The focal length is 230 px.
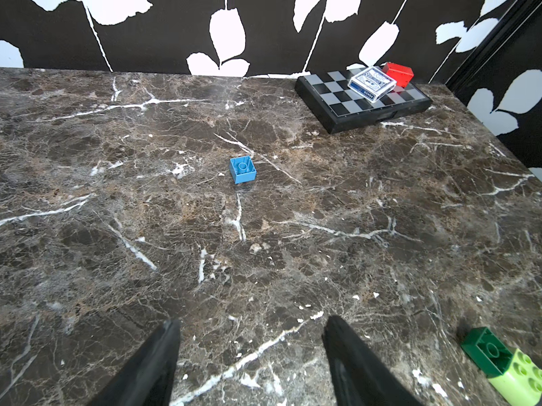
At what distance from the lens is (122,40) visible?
15.95 inches

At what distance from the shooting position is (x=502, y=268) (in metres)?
0.38

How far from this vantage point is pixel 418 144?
0.50 metres

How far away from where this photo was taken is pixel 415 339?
0.954ft

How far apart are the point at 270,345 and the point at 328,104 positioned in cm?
40.3

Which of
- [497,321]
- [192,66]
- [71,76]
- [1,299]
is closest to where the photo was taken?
[1,299]

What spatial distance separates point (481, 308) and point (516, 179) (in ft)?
1.06

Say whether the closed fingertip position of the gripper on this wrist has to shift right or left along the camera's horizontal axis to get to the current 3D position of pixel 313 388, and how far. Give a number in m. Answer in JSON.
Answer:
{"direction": "right", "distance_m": 0.052}

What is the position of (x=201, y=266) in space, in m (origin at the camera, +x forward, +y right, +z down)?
(0.272, -0.086, 0.073)

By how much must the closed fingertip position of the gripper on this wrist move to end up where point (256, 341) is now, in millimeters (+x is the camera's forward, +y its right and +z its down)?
(151, -7, 91)

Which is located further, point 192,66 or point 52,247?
point 192,66

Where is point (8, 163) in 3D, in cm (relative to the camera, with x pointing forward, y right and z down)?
(27.7, -36.2, -5.1)

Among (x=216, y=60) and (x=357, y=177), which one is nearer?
(x=357, y=177)

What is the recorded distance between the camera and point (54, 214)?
260mm

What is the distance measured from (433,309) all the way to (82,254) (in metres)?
0.44

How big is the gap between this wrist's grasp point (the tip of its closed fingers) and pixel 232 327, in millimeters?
175

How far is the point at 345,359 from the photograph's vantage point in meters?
0.08

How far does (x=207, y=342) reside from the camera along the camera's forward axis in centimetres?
23.6

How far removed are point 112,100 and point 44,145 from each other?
0.423 ft

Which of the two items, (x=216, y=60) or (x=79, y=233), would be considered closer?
(x=79, y=233)

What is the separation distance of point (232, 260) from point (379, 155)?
1.114 feet

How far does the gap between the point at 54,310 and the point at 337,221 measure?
357 mm

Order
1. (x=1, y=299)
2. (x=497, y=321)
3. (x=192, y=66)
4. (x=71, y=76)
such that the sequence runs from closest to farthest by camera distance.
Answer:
1. (x=1, y=299)
2. (x=497, y=321)
3. (x=71, y=76)
4. (x=192, y=66)

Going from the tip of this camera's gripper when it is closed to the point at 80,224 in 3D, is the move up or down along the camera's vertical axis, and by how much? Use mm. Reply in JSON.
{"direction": "up", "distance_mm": 23}

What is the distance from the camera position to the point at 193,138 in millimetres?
374

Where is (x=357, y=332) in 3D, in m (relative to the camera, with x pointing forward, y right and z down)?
(0.279, 0.099, 0.140)

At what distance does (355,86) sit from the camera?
1.620ft
